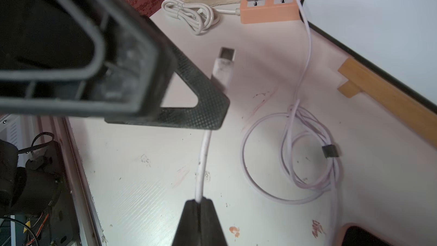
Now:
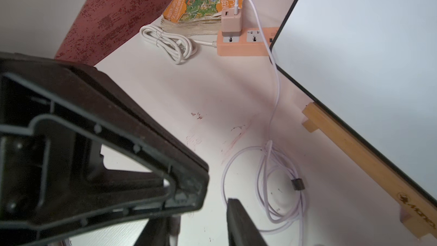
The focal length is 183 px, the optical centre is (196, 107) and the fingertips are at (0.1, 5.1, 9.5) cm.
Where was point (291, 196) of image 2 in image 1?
[321, 165]
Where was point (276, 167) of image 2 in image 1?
[304, 133]
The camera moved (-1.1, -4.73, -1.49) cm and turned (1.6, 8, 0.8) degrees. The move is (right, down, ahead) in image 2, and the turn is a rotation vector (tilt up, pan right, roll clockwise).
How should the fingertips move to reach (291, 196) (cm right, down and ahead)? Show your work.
In image 1: (321, 165)
Lens distortion: small, but non-square pixels can throw off triangulation
Depth ≈ 26.8 cm
Right of the camera ≈ 13.9 cm
Down from the camera ≈ 12.2 cm
Offset = (right, down, depth) - fingertips = (13.9, 12.2, 26.8) - (0.1, 5.1, 9.5) = (13.8, 7.1, 17.3) cm
If I closed now, would that point be between the fingertips? no
